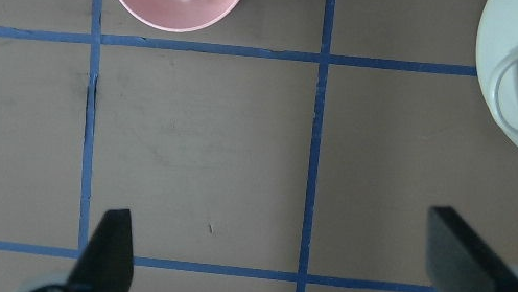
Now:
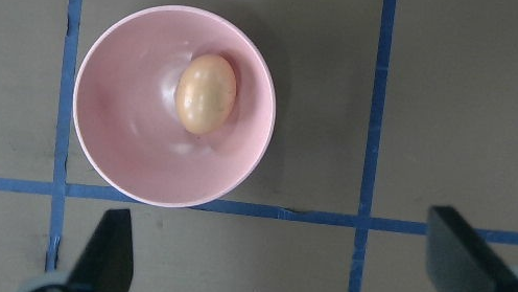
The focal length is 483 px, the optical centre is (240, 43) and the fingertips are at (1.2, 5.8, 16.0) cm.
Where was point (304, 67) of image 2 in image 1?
out of view
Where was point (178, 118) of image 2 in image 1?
out of view
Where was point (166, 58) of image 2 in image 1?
out of view
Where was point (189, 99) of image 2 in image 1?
out of view
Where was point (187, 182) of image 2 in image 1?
[190, 19]
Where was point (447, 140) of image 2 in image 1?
out of view
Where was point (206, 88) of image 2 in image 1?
out of view
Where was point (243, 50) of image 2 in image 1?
out of view
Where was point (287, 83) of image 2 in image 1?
out of view
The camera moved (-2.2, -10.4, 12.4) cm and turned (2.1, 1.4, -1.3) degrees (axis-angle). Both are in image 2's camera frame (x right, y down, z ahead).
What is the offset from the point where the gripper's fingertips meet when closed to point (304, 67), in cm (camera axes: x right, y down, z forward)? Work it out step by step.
Same point in image 1: out of view, so can't triangulate
Depth by eye ≈ 37.2 cm
Right of the camera = (x − centre x) × depth / focal length = (304 − 240) × 37.2 / 483 = 4.9 cm
Down from the camera = (y − centre y) × depth / focal length = (67 − 43) × 37.2 / 483 = 1.8 cm
Offset = (right, down, depth) − fingertips = (4.9, 1.8, 37.2) − (1.2, 5.8, 16.0) = (3.7, -4.0, 21.2) cm
Between the fingers? no
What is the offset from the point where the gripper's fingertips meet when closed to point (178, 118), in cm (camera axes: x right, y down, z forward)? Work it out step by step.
Same point in image 1: out of view, so can't triangulate
Depth by eye ≈ 36.8 cm
Right of the camera = (x − centre x) × depth / focal length = (178 − 240) × 36.8 / 483 = -4.7 cm
Down from the camera = (y − centre y) × depth / focal length = (118 − 43) × 36.8 / 483 = 5.7 cm
Offset = (right, down, depth) − fingertips = (-4.7, 5.7, 36.8) − (1.2, 5.8, 16.0) = (-5.9, -0.1, 20.8) cm
Between the fingers? no
